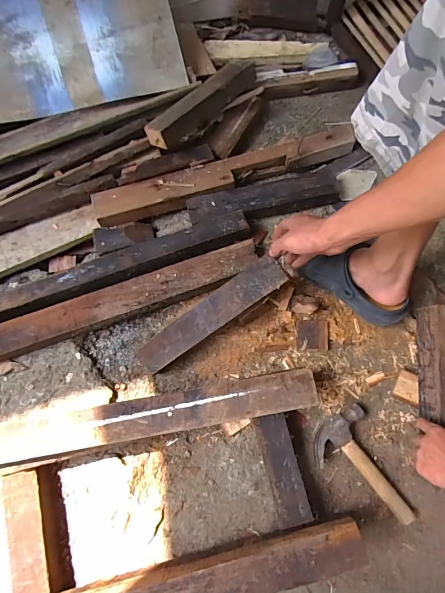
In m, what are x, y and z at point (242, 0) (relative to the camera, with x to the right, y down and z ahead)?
(0.054, -0.682, 0.915)

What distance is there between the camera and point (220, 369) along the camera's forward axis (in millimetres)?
706

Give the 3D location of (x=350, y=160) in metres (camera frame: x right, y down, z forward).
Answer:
(0.289, -0.298, 0.813)

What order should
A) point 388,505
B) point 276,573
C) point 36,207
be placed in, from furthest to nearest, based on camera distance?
point 36,207, point 388,505, point 276,573

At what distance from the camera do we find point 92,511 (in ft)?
2.074

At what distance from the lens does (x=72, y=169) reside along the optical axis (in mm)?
797

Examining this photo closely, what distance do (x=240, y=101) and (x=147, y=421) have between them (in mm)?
677

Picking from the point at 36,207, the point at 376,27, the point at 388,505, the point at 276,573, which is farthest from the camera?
the point at 376,27

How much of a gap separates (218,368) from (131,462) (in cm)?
23.5

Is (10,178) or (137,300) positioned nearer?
(137,300)

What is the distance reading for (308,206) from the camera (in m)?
0.767

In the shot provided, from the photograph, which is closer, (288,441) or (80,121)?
(288,441)

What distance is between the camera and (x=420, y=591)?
1.794ft

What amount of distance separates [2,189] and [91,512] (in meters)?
0.661

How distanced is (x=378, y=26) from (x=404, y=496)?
105.7 cm

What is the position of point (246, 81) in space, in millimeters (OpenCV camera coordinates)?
(57, -446, 806)

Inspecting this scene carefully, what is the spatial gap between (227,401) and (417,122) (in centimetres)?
46.4

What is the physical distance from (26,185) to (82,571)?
744mm

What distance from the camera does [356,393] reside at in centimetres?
65.4

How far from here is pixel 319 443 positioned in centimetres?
60.6

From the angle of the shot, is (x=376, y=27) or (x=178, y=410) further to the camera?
(x=376, y=27)

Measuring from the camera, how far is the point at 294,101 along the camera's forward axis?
34.52 inches

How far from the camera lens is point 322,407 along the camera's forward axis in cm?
65.4
